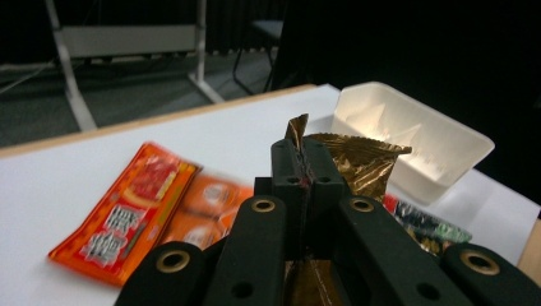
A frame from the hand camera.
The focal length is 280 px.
What's the range from the camera to the point at 239,126? Reply in plain English.
Measured from the camera, the point at 239,126 is 0.51 m away.
Judge whether the point at 208,101 lies more than 3 m away from the camera.
No
Which of these is closer to the viewer: the point at 86,225 or the point at 183,41? Reply in plain English.
Looking at the point at 86,225 and the point at 183,41, the camera sits closer to the point at 86,225.
